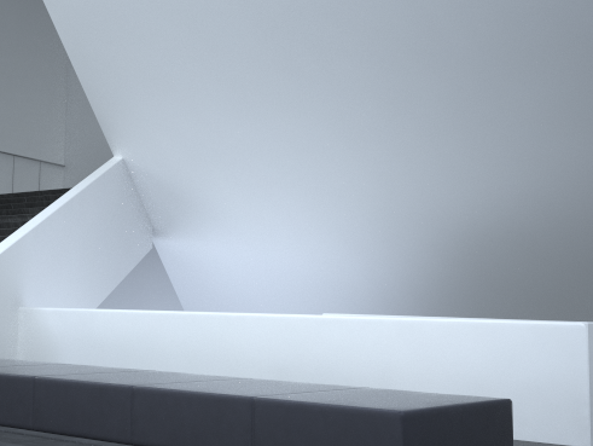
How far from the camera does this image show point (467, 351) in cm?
1057

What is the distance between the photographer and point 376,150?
14095mm

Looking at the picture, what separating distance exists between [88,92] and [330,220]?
182 inches

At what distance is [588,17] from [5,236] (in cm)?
1240

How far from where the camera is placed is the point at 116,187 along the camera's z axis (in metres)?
18.3

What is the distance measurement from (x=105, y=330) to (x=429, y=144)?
469 centimetres

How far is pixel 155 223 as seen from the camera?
1993cm

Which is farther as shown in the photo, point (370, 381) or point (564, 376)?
point (370, 381)

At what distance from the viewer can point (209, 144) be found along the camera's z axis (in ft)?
54.0

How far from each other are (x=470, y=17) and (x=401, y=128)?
7.83ft

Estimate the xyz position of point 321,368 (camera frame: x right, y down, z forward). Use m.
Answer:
(0.26, 1.54, 11.57)

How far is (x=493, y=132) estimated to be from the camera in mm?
12528

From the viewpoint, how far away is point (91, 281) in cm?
1719

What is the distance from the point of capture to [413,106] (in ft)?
42.5

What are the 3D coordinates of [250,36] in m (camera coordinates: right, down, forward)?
(-0.59, -2.39, 13.69)

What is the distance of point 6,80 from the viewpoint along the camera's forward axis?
2499 centimetres

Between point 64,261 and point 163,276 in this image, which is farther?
point 163,276

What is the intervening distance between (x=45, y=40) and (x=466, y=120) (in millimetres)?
16592

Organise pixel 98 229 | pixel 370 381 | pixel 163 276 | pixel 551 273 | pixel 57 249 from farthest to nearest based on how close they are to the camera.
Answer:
pixel 163 276, pixel 98 229, pixel 57 249, pixel 551 273, pixel 370 381

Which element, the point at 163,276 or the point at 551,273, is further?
the point at 163,276

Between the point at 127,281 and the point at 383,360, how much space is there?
50.4 ft

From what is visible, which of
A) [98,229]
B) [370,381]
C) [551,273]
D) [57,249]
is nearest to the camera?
[370,381]

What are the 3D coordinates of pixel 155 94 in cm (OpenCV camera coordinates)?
(-216, -196, 1622)
